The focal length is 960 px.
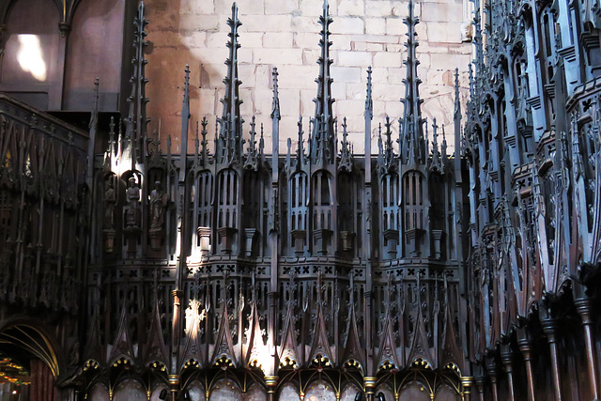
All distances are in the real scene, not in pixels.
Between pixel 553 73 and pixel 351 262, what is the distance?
230 inches

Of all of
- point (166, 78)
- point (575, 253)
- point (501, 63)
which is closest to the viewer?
point (575, 253)

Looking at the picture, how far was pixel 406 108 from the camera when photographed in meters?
16.9

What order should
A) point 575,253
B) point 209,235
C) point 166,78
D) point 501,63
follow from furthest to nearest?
point 166,78, point 209,235, point 501,63, point 575,253

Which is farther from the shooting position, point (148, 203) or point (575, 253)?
point (148, 203)

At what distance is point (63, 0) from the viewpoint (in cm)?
1847

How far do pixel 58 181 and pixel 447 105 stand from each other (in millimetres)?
8310

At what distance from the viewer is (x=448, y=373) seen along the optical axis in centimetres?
1551

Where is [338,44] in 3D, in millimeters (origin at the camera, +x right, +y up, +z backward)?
(804, 3297, -20375)

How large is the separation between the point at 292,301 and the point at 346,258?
120cm

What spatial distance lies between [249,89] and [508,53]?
797 centimetres

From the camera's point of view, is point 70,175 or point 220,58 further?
point 220,58

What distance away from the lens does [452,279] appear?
15.8 meters

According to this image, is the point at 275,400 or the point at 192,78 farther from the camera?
the point at 192,78

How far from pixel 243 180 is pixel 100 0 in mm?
5162

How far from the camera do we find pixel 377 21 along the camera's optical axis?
2048cm

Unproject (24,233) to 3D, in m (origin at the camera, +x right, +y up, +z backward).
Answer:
(-4.30, -0.51, -15.03)

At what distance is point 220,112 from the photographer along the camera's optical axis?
1973 centimetres

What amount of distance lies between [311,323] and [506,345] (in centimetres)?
361

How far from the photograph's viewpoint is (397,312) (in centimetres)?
1560

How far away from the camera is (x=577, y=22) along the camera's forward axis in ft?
33.3

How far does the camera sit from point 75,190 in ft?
53.4

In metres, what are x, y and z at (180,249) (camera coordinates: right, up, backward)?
(-1.99, -0.81, -16.02)
